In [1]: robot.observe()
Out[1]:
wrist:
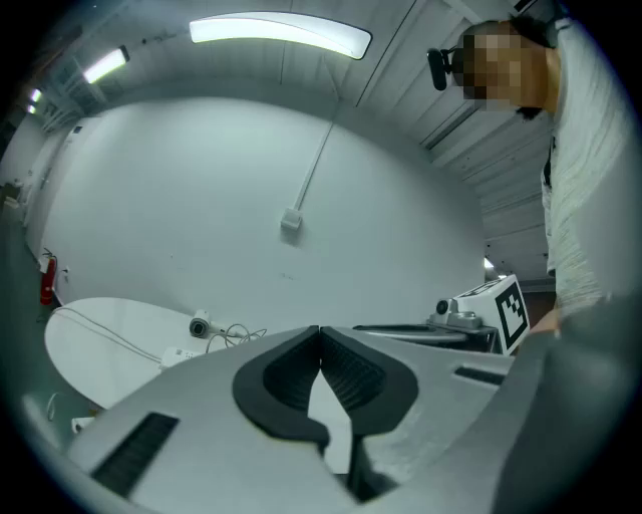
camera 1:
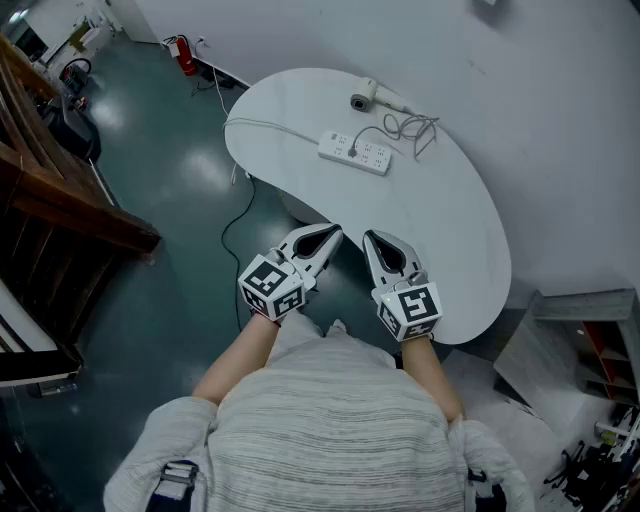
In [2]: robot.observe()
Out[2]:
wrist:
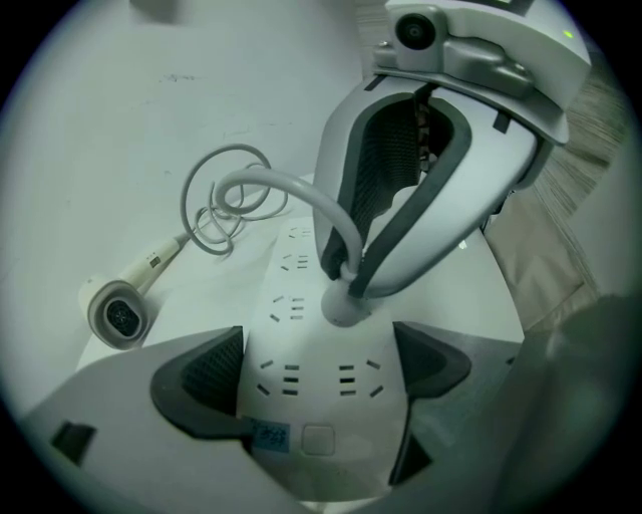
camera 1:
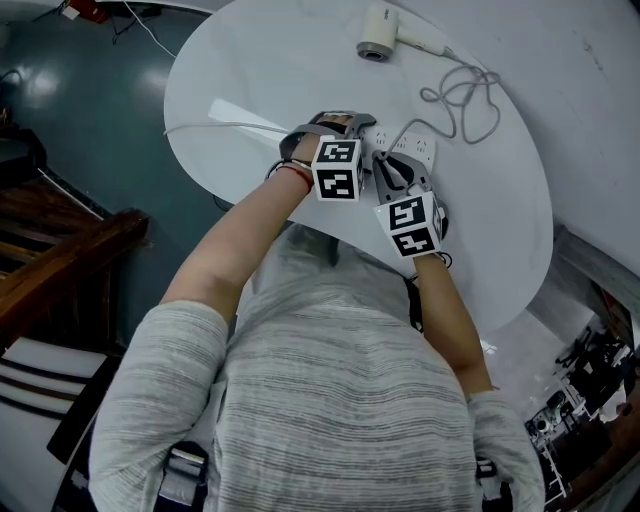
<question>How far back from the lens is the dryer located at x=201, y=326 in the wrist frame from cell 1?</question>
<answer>42.8 centimetres</answer>
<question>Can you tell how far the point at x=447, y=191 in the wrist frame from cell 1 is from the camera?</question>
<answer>117.9 centimetres</answer>
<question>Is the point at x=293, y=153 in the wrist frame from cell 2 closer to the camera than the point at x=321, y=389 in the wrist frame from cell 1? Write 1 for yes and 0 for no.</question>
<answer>0</answer>
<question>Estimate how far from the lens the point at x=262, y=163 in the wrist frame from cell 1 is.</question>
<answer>72.7 centimetres</answer>
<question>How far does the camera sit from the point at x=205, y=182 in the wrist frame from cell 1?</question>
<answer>64.0 centimetres</answer>
